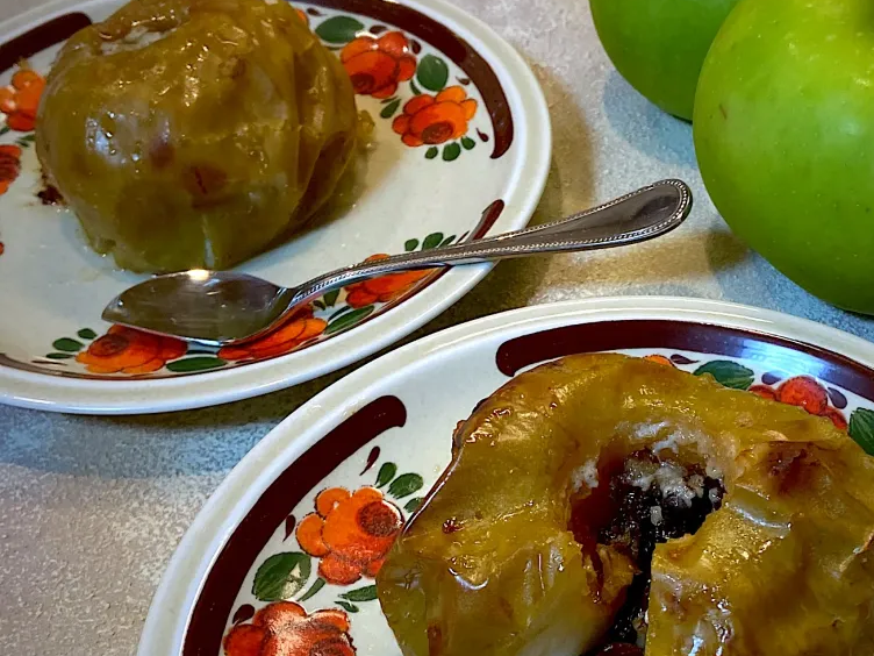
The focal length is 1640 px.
<question>Check the length of the metal spoon at [269, 304].</question>
<answer>approximately 143 mm</answer>
<question>Is it the metal spoon at [269, 304] or the baked apple at [661, 586] that's closer to the camera?</question>
<answer>the baked apple</answer>
<question>From the metal spoon at [269, 304], how far is the baked apple at [661, 586]?</question>
<answer>approximately 154 mm</answer>
